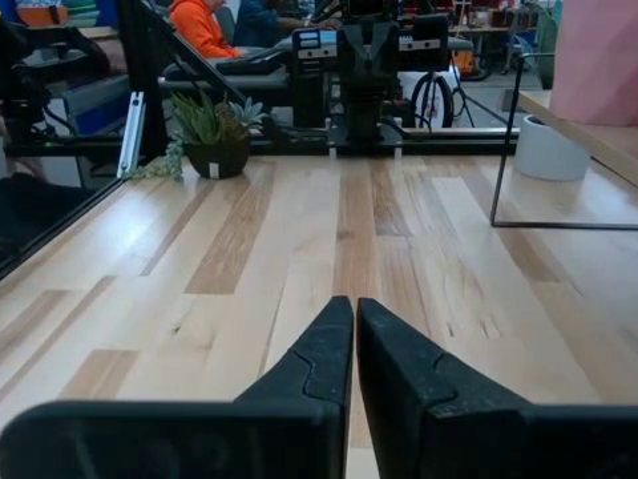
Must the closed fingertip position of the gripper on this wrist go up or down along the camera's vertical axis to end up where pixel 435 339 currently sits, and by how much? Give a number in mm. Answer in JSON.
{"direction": "down", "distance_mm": 53}

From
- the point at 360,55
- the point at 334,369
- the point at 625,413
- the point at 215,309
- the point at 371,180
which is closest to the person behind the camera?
the point at 625,413

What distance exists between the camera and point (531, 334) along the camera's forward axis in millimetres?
313

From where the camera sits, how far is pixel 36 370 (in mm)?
296

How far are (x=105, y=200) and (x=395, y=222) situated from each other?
381 mm

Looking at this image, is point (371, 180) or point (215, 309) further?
point (371, 180)

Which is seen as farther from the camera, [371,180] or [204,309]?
[371,180]

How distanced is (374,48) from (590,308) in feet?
1.15

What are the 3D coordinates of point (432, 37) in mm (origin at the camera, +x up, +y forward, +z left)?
(240, 516, -135)

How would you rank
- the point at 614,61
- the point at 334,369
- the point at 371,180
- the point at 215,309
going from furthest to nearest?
the point at 371,180
the point at 215,309
the point at 614,61
the point at 334,369

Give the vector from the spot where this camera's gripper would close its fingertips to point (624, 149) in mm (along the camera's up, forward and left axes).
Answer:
(72, 144, -170)

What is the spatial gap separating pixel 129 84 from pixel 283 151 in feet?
0.89

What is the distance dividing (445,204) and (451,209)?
15 millimetres

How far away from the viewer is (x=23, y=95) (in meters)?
0.69

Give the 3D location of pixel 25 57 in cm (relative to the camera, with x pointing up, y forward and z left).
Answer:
(28.6, 66.6, 46.2)

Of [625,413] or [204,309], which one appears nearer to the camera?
[625,413]

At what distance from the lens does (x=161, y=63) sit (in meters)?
0.69

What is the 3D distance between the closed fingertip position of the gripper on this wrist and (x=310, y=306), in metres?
0.25

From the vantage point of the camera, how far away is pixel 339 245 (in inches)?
17.42

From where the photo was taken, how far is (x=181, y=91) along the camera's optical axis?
0.67 metres

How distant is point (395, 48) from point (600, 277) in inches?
13.06

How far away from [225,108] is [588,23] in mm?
445

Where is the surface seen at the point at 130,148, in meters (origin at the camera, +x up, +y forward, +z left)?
(0.139, 0.654, 0.288)

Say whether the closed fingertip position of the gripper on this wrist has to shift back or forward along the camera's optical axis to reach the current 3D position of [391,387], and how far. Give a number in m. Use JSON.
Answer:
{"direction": "back", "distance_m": 0.038}

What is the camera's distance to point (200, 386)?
0.28 metres

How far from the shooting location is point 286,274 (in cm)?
39.5

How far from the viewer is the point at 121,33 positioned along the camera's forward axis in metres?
0.65
